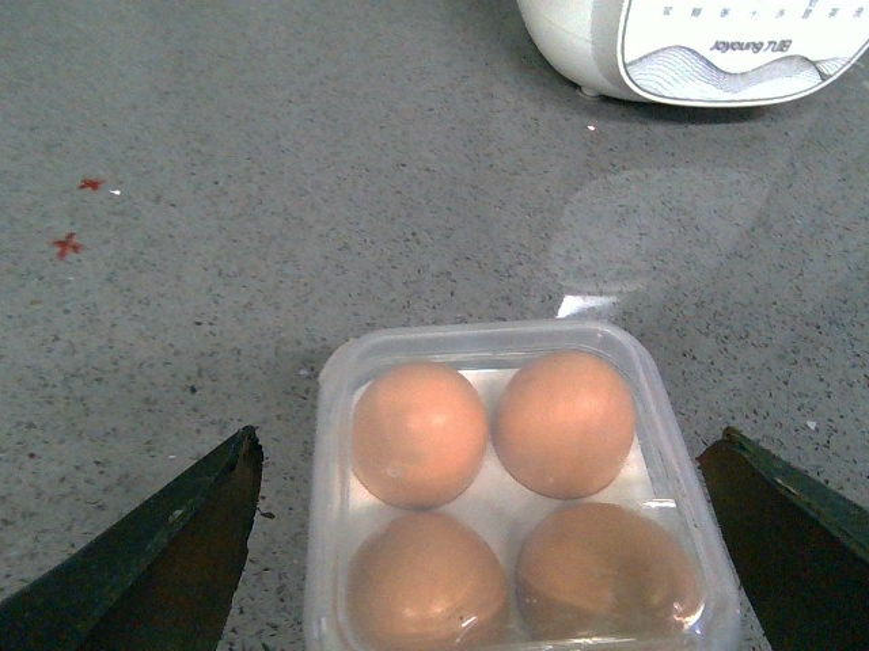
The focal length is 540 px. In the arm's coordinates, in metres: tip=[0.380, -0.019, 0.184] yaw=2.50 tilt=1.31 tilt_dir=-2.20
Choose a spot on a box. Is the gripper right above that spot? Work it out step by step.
Box: pixel (474, 335)
Where the gripper would land: (472, 537)
Gap right in the image ≈ 0.002 m
Gap up in the image ≈ 0.053 m
Image right, in the arm's axes = (cos(yaw), sin(yaw)) = (cos(2.50), sin(2.50)) = (-0.801, 0.598)
Image up, in the arm's axes = (-sin(yaw), cos(yaw)) = (-0.598, -0.801)
Move = gap right × image right + gap up × image up = 0.002 × (-0.801, 0.598) + 0.053 × (-0.598, -0.801) = (-0.033, -0.041) m
Target = tip + move = (0.380, -0.019) + (-0.033, -0.041) = (0.347, -0.060) m
Distance to move = √((-0.033)² + (-0.041)²) = 0.053 m
Lined up (within 0.02 m)? 0.053 ≥ 0.02, so no
